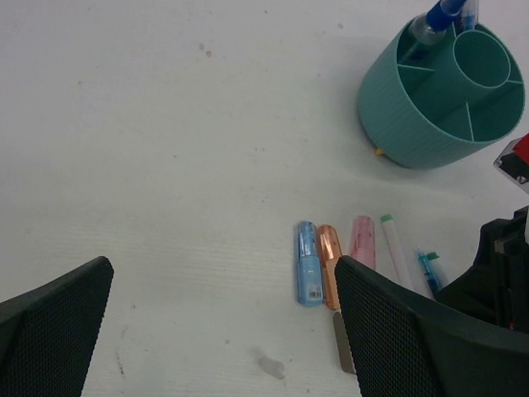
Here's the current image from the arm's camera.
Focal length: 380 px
Camera's-eye view: which sideways move, left or right, would carry the gripper clear of the pink marker @ (x=362, y=233)?
left

To push the teal organiser @ (x=437, y=108) off the farther of the photo's left and right edges, which side of it do I poke, right or left?
right

